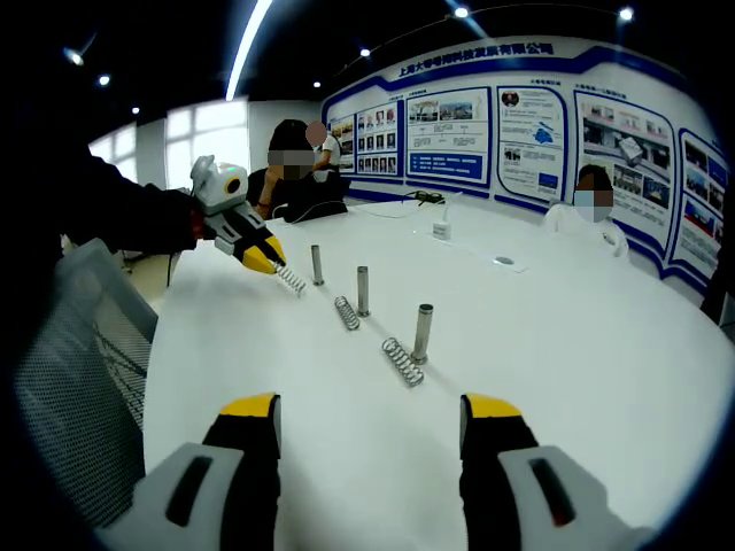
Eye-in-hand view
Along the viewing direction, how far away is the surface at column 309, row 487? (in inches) 4 inches.
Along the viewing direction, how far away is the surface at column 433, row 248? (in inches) 19 inches.
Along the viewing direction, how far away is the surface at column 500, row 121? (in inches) 62 inches.
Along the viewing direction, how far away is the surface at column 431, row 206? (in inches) 39 inches.
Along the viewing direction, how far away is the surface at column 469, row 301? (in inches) 12 inches.
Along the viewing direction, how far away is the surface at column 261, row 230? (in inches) 12 inches.
